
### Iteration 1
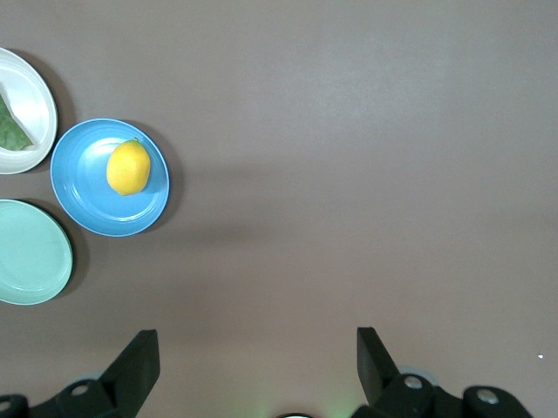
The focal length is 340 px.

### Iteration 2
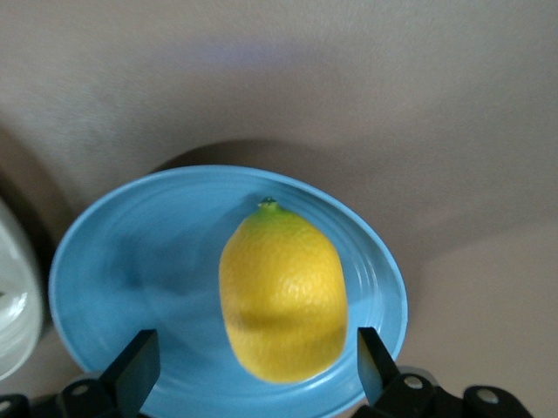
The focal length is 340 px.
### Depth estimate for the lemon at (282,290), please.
roughly 0.142 meters

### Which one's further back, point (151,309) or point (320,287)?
point (151,309)

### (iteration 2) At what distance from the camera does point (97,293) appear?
roughly 0.197 meters

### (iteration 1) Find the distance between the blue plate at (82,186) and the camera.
roughly 0.578 meters

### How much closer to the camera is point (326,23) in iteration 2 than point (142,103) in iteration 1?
0.409 meters

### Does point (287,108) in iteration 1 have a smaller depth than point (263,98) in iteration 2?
no

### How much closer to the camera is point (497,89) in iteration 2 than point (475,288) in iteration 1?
0.458 meters

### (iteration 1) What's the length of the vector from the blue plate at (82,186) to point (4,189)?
roughly 0.152 meters

